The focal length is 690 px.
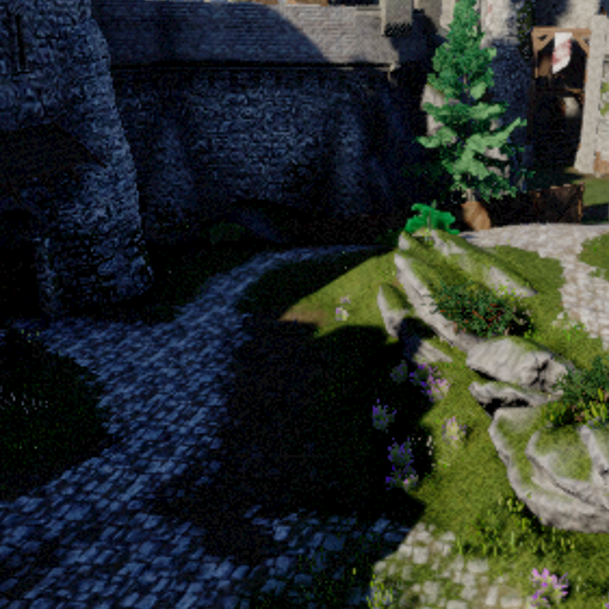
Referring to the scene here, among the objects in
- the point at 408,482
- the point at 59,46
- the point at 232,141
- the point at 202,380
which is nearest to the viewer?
the point at 408,482

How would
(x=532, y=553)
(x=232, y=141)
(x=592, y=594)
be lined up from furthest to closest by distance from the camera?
(x=232, y=141) > (x=532, y=553) > (x=592, y=594)

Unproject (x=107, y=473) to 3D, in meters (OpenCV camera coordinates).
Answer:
(-4.18, 3.55, 17.49)

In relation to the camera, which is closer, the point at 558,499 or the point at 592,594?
the point at 592,594

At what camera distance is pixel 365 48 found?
103 feet

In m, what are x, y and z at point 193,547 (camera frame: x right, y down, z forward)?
(-1.91, 4.45, 14.91)

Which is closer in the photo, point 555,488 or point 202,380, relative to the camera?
point 555,488

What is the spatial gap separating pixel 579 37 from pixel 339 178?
22942mm

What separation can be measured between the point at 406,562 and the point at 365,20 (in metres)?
24.8

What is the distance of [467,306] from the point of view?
17982 mm

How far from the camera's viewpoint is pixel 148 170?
31.7 metres

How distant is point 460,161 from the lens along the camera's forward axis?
28.5 metres

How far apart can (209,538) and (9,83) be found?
1468 cm

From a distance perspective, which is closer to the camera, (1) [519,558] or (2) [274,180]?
(1) [519,558]

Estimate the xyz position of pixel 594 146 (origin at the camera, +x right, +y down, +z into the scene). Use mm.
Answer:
(20185, -10916, 44424)

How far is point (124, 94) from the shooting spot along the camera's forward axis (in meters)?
29.6

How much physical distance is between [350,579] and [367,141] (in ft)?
77.0

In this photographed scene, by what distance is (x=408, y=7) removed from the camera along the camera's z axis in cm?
3023

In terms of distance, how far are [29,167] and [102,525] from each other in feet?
36.6

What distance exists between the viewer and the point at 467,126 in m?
29.0

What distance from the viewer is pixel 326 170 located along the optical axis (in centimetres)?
3379

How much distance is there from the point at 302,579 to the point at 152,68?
2297 cm

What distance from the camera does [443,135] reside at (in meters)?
28.7
